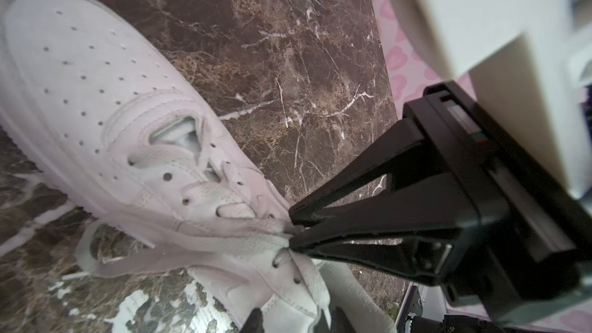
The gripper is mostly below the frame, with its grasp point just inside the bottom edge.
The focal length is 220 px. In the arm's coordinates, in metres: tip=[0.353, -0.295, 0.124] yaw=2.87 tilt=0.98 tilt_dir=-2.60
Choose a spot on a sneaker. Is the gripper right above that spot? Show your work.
Sneaker: at (102, 112)
Spot straight below the gripper: (240, 302)
Error right in the image ≈ -0.067 m
Error up in the image ≈ 0.084 m
Image right, in the arm's axes = (cos(yaw), sin(yaw)) = (cos(2.87), sin(2.87)) = (-0.963, 0.268)
Image up, in the arm's axes = (-sin(yaw), cos(yaw)) = (-0.268, -0.963)
Move = error right · image right + error up · image up = -0.067 · (-0.963, 0.268) + 0.084 · (-0.268, -0.963) = (0.042, -0.099) m
New position = tip + move = (0.353, -0.295) + (0.042, -0.099) = (0.395, -0.394) m
Distance to move = √(0.042² + (-0.099)²) = 0.108 m
Lined up (within 0.02 m)? 0.108 ≥ 0.02, so no
